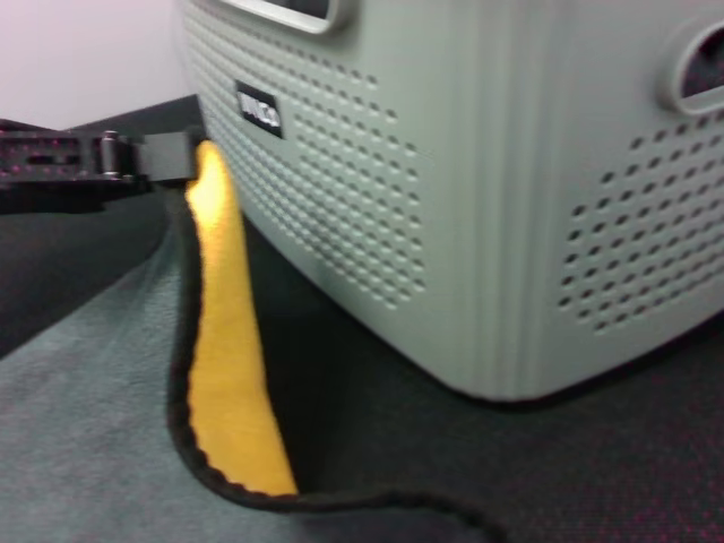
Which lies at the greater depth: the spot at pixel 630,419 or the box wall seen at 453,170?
the spot at pixel 630,419
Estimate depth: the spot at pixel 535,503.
about 10.1 inches
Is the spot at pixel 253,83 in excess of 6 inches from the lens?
yes
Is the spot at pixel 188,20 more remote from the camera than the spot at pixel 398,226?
yes
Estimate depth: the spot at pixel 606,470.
about 10.5 inches
